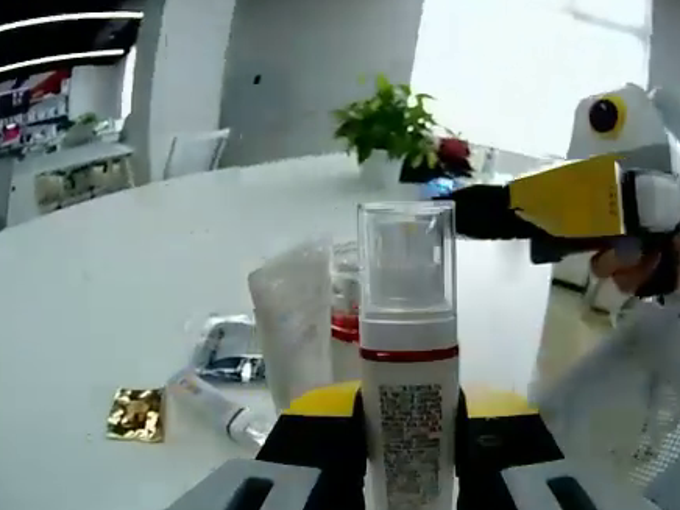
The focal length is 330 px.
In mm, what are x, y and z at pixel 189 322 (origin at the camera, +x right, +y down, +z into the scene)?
(-193, 84, 382)

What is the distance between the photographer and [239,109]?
3.05 m

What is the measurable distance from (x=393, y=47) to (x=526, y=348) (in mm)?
2466

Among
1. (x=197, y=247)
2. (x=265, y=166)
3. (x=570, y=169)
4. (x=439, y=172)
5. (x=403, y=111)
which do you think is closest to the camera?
(x=570, y=169)

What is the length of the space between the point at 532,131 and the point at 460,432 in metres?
2.33

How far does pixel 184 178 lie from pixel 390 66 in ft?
6.15

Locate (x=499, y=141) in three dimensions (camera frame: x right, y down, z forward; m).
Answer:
(1.079, -0.790, 1.983)

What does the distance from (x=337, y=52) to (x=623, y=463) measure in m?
2.90

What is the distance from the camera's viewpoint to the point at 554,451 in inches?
2.22

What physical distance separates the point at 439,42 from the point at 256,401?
2515 mm

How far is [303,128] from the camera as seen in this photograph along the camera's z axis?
9.014 ft

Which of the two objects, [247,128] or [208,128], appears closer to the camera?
[208,128]

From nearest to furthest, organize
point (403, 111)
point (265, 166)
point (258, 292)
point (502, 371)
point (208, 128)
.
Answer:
point (258, 292), point (502, 371), point (403, 111), point (265, 166), point (208, 128)

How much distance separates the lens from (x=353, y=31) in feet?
7.38

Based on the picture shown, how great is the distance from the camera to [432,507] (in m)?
0.08

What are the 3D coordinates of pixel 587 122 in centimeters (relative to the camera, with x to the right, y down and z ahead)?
(14.9, -8.3, 14.9)

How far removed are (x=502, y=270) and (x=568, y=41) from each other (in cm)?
210.9

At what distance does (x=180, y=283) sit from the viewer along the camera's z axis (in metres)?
0.46

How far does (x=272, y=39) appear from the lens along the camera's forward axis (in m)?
2.64

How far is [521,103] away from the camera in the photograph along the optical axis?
1.82 metres

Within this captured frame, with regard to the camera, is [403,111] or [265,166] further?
[265,166]

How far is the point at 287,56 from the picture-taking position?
261.3 centimetres

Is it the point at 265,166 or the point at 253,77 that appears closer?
the point at 265,166
